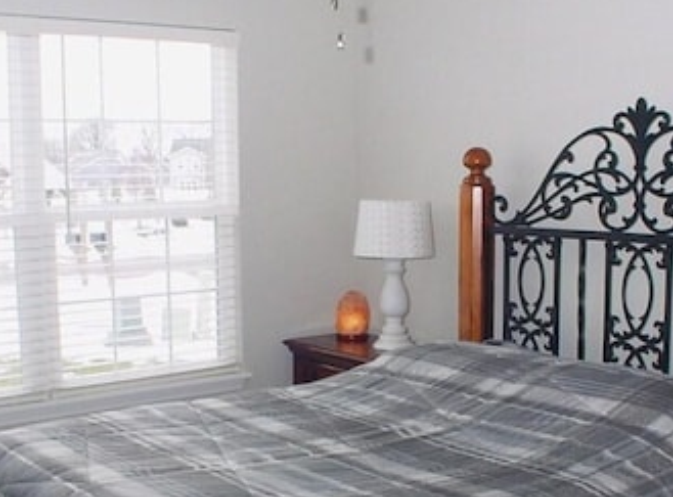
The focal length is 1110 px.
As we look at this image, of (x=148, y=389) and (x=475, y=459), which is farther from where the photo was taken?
(x=148, y=389)

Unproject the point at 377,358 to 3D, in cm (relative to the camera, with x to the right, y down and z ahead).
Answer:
(14, 38, 383)

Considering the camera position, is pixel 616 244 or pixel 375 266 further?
pixel 375 266

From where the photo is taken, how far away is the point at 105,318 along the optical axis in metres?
4.21

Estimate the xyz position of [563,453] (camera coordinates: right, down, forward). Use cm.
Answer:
(58, 52, 279)

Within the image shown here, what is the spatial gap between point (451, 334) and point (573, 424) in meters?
1.50

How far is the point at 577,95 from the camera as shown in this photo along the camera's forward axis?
151 inches

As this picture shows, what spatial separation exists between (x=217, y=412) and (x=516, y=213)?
1406 millimetres

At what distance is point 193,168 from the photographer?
440 centimetres

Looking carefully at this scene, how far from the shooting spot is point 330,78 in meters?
4.72

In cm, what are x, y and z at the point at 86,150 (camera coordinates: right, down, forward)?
(-92, -36, 413)

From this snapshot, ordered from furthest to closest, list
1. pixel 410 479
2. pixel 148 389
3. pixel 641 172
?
1. pixel 148 389
2. pixel 641 172
3. pixel 410 479

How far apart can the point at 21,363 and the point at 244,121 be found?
1.28 metres

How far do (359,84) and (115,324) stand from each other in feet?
4.80

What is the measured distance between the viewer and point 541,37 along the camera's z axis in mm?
3964

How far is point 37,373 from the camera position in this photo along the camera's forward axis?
406 centimetres

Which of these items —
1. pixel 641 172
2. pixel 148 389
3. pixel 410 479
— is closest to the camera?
pixel 410 479

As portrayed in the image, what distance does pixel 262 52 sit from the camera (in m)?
4.51

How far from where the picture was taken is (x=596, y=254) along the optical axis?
376 centimetres

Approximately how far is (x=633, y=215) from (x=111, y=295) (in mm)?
1945

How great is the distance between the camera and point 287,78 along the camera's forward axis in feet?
15.0

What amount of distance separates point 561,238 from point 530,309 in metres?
0.32

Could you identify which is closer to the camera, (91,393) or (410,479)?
(410,479)
